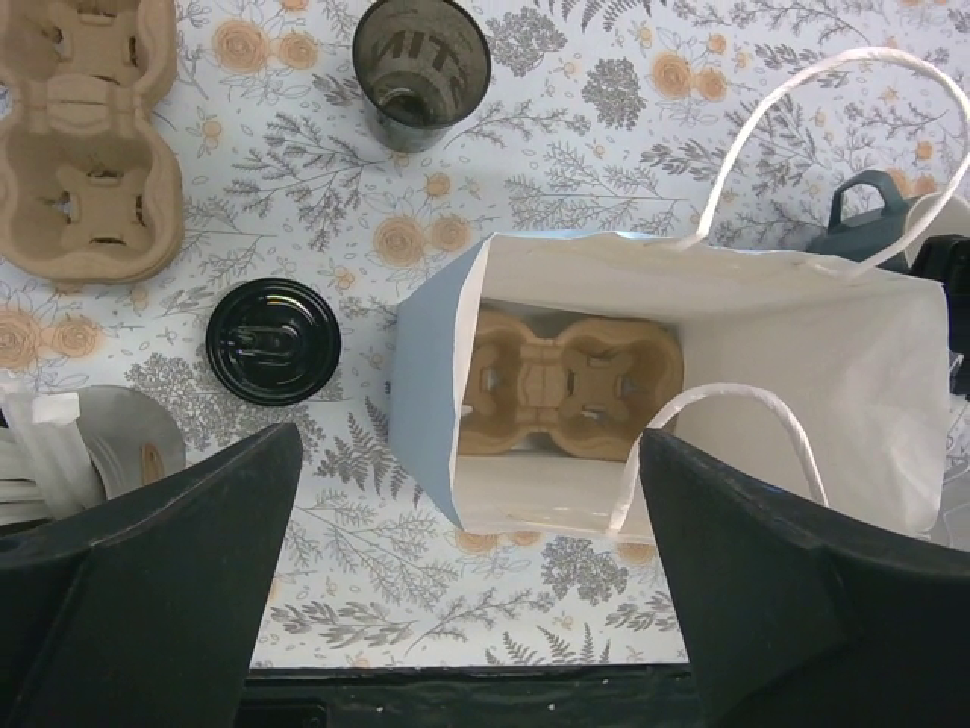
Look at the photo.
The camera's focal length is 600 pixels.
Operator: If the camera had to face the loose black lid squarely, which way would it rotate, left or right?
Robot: left
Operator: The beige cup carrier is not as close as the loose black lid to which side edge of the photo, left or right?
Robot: right
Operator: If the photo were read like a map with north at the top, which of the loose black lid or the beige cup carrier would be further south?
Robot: the loose black lid
